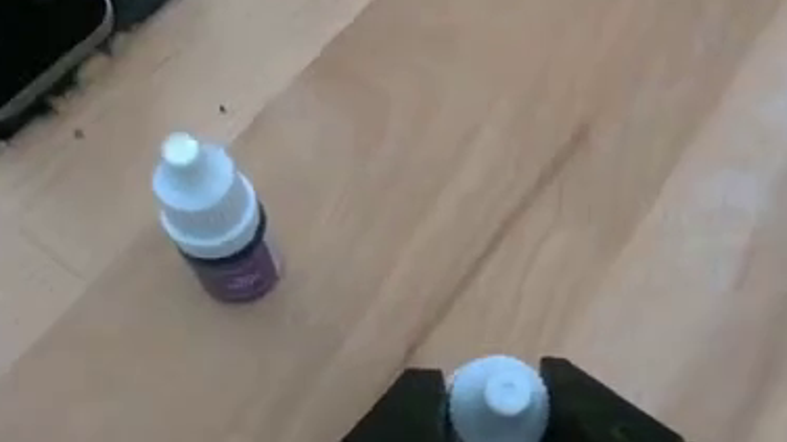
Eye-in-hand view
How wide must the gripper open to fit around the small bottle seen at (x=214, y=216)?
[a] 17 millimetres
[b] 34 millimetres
[a]
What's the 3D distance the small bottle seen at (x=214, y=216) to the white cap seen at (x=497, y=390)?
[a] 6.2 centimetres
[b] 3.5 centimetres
[a]
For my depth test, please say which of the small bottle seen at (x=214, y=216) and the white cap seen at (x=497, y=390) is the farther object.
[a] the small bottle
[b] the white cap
[a]
